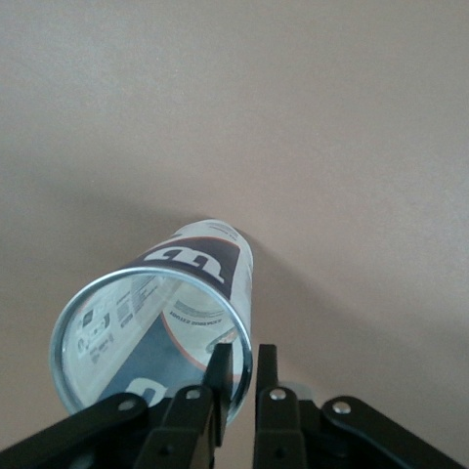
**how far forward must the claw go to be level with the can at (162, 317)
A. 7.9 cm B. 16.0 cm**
A. 7.9 cm

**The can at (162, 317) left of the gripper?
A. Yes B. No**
A. Yes

